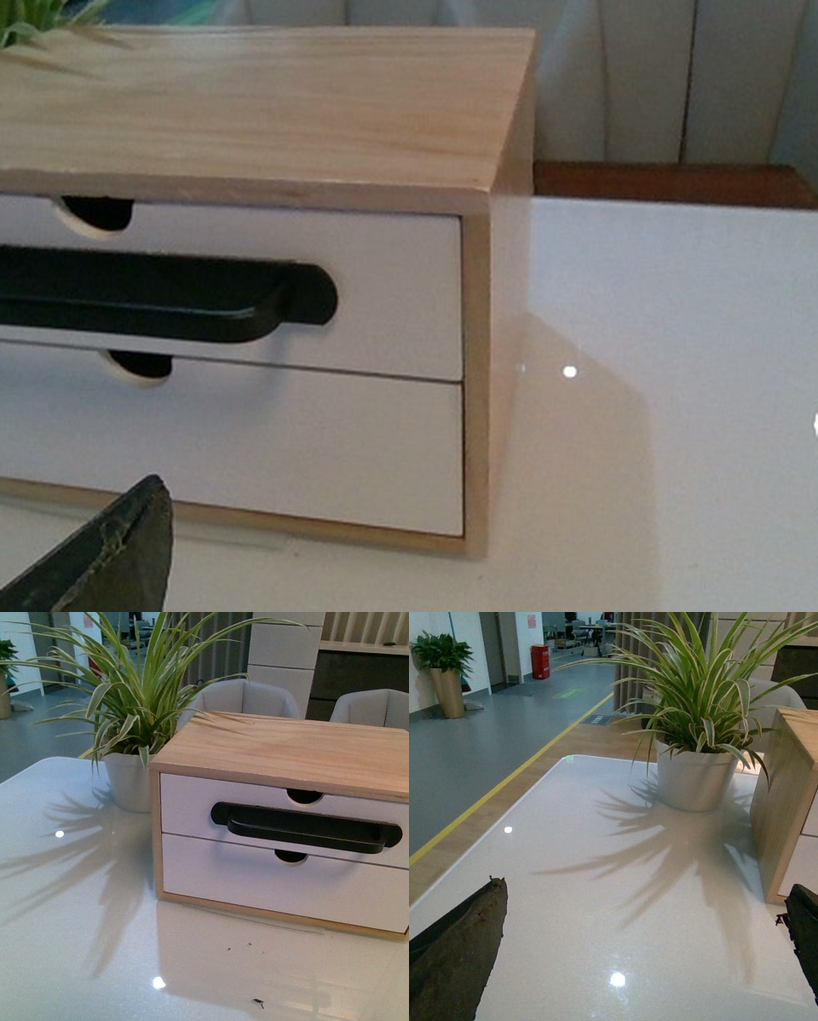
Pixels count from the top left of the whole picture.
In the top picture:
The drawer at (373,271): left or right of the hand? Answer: Left.
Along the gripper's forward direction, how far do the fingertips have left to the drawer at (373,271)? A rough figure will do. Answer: 22 cm.
